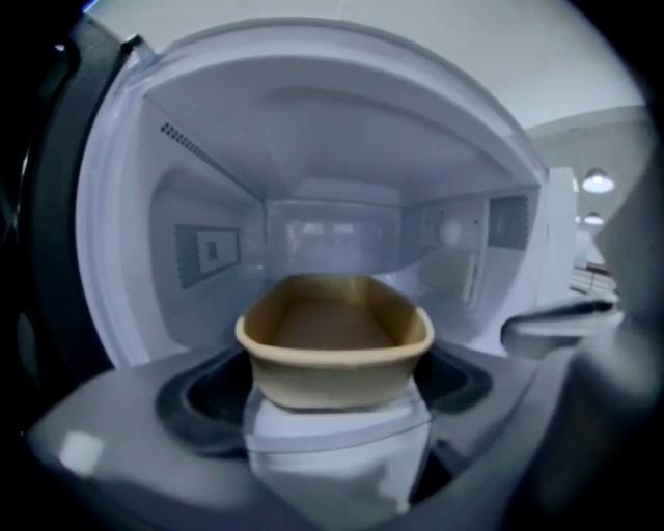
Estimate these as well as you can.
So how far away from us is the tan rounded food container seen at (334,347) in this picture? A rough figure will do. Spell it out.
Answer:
Eleven centimetres.
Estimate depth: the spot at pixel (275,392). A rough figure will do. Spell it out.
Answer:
Six centimetres.
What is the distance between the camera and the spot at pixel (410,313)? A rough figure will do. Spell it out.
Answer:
Ten centimetres.
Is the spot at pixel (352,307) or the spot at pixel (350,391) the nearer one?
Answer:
The spot at pixel (350,391).
